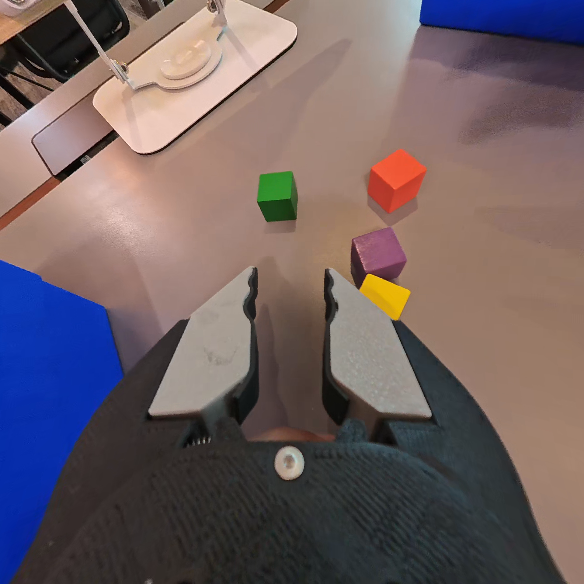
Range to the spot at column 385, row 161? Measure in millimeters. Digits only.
166
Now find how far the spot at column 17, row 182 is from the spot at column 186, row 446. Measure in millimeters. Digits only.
407
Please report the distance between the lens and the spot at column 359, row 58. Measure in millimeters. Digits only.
240
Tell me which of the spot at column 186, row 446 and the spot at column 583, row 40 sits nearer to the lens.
spot at column 186, row 446
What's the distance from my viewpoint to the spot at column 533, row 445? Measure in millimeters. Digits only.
123
